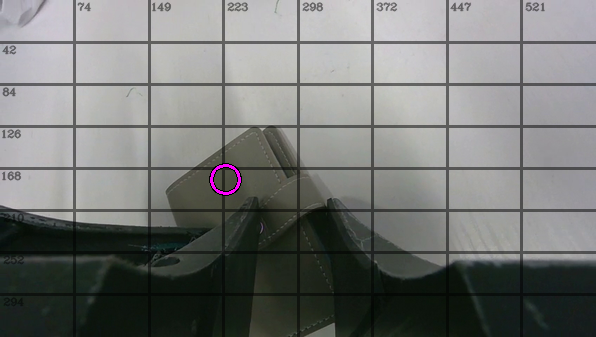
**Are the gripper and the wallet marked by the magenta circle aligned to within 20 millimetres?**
No

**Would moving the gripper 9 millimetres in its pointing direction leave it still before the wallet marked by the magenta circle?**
Yes

